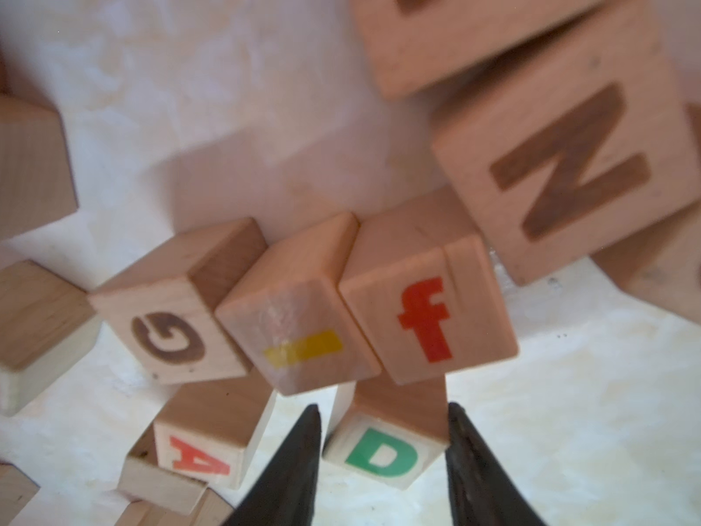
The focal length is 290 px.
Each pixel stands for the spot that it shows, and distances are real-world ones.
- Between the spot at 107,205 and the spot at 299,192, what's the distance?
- Approximately 6.4 cm
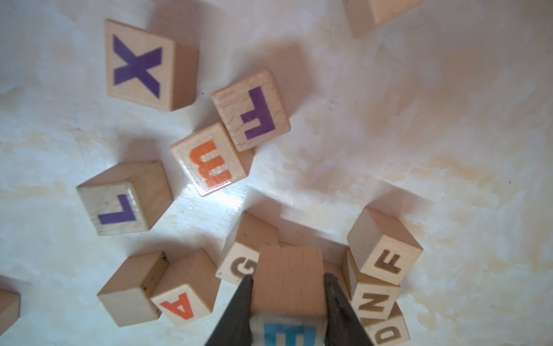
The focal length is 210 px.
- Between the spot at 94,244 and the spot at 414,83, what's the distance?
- Approximately 24.1 cm
